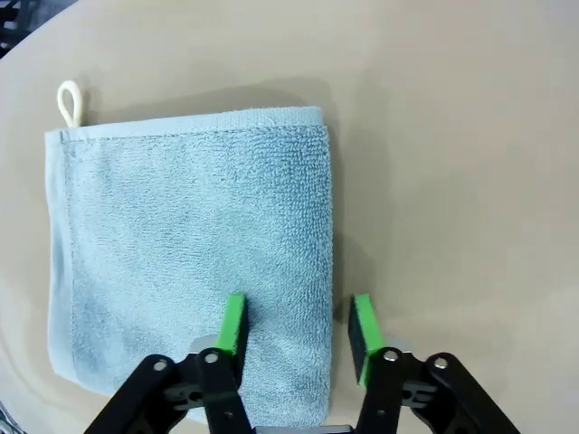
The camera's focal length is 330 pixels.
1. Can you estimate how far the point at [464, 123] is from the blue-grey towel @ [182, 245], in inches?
About 5.4 in, straight-line.
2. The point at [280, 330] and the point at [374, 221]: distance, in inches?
They're about 2.6 in apart.
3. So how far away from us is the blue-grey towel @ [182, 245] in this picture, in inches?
Roughly 5.8 in from the viewpoint.
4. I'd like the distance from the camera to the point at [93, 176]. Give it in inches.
The point at [93, 176] sits about 5.9 in away.
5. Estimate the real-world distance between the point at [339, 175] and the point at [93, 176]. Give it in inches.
Best guess: 4.9 in.
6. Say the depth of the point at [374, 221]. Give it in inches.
5.6 in from the camera.
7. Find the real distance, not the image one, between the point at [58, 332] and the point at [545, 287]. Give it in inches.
Around 11.0 in.
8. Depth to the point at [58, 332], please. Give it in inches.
Somewhere near 6.4 in.
